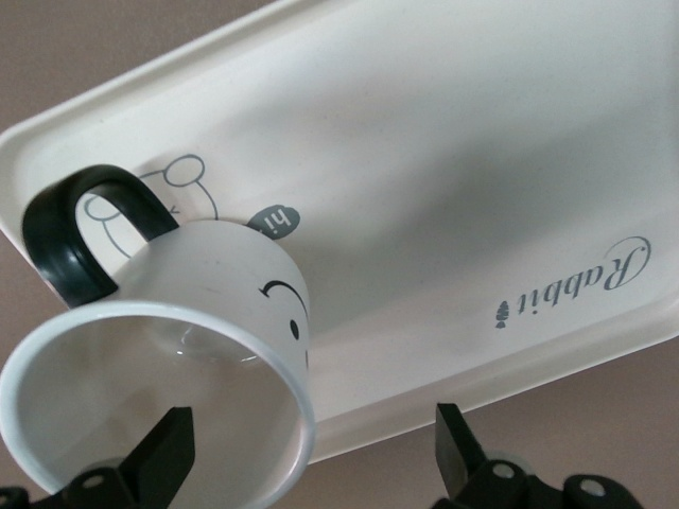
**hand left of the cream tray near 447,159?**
yes

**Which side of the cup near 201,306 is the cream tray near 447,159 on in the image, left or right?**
right

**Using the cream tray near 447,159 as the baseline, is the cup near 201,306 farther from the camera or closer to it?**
closer

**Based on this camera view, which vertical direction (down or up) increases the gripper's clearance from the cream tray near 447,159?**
down

